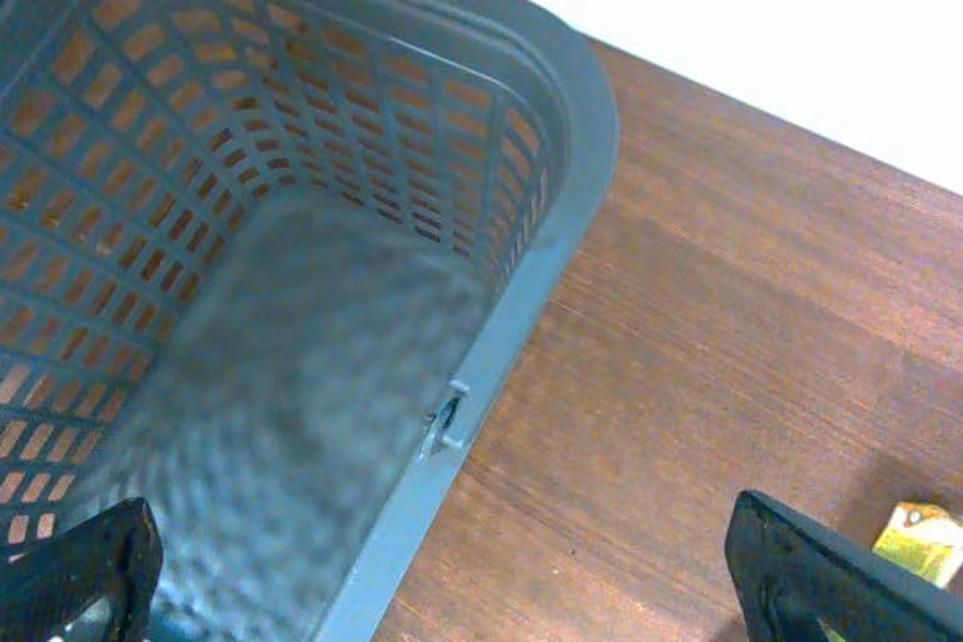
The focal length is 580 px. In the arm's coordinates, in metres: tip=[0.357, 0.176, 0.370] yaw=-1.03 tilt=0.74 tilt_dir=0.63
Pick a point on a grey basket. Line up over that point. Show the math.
Grey basket: at (329, 152)
Spot straight below the gripper: (483, 496)
Gap right in the picture ≈ -0.110 m
Gap up in the picture ≈ 0.241 m
Picture right, in the arm's axes = (cos(yaw), sin(yaw)) = (cos(-1.03), sin(-1.03)) = (0.515, -0.857)
Picture up, in the arm's axes = (-sin(yaw), cos(yaw)) = (0.857, 0.515)
Move = gap right · picture right + gap up · picture up = -0.110 · (0.515, -0.857) + 0.241 · (0.857, 0.515) = (0.150, 0.218) m
Goal = tip + move = (0.357, 0.176) + (0.150, 0.218) = (0.507, 0.394) m
Length of the move = √(0.150² + 0.218²) = 0.265 m
Already lined up (within 0.02 m)? 0.265 ≥ 0.02, so no
